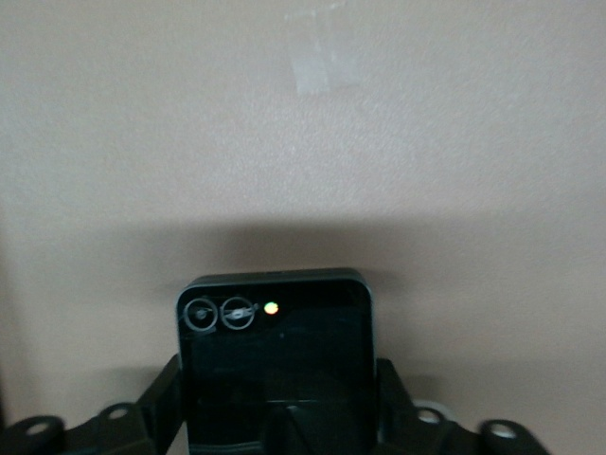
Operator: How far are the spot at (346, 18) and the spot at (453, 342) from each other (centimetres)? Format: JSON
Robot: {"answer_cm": 12.7}
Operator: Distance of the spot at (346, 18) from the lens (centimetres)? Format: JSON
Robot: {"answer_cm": 13.1}
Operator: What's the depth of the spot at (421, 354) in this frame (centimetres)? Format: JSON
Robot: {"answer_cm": 14.2}
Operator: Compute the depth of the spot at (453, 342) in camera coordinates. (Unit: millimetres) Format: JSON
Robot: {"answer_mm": 141}
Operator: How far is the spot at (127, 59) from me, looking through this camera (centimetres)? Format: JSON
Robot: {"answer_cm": 13.5}
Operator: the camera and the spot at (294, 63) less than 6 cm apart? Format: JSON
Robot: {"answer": false}
